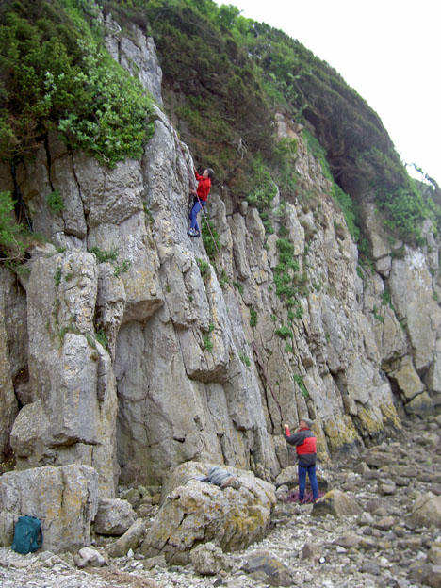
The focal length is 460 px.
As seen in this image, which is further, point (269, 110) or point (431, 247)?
point (431, 247)

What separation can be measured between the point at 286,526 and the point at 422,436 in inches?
441

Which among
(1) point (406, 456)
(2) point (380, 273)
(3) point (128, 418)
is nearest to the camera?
(3) point (128, 418)

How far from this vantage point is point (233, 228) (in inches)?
676

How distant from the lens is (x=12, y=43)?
10844mm

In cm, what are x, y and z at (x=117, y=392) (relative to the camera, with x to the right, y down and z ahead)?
(-256, 245, 1142)

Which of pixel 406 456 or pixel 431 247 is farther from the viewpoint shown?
pixel 431 247

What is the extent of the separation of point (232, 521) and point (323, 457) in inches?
288

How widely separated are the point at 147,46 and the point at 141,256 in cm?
1047

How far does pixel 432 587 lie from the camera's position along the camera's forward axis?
6.66 m

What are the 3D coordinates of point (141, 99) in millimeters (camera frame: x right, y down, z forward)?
(-2252, -5569, 13164)

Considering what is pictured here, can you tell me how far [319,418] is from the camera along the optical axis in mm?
15227

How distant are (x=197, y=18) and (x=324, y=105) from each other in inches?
384

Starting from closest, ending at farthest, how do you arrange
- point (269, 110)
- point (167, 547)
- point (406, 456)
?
1. point (167, 547)
2. point (406, 456)
3. point (269, 110)

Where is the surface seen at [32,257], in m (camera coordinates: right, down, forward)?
(-4.45, -0.86, 10.89)

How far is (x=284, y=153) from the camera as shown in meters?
20.6

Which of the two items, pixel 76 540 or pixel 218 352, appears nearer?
pixel 76 540

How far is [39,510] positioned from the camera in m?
7.40

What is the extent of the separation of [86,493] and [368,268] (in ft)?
66.8

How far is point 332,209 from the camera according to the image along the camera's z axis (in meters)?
23.8

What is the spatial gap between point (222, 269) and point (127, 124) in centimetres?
545

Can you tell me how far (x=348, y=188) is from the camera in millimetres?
27031

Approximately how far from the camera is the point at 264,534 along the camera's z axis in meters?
8.51
